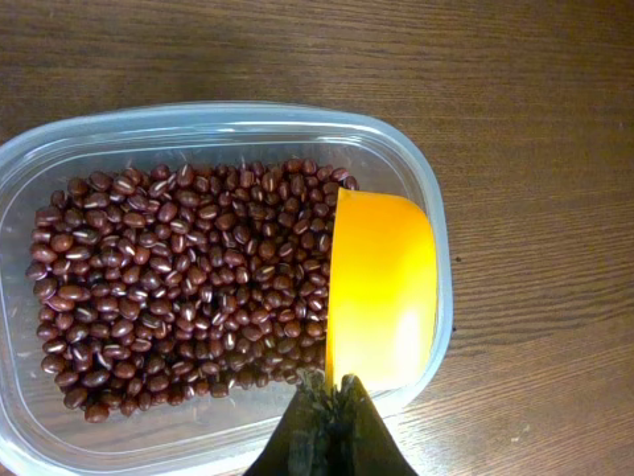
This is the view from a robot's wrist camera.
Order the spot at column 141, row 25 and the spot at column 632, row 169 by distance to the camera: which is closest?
the spot at column 141, row 25

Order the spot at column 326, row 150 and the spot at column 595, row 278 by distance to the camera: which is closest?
the spot at column 326, row 150

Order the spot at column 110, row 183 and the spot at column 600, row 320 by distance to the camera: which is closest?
the spot at column 110, row 183

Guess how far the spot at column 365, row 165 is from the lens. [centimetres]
approximately 18.0cm

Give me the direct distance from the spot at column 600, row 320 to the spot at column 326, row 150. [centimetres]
approximately 26.0cm

